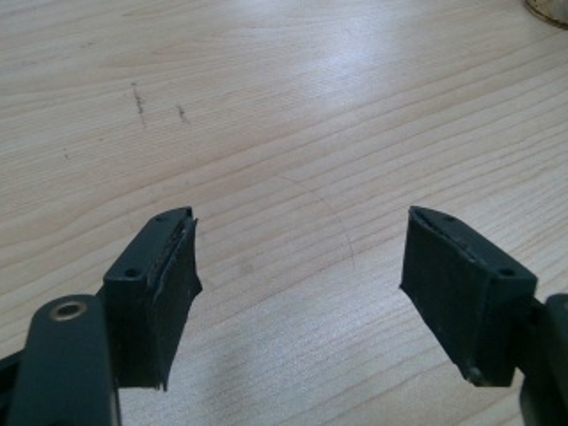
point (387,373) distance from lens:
134 mm
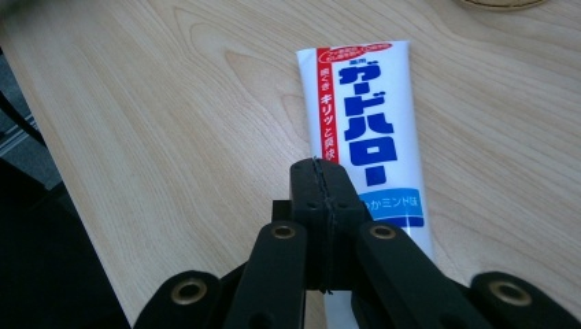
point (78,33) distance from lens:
236 mm
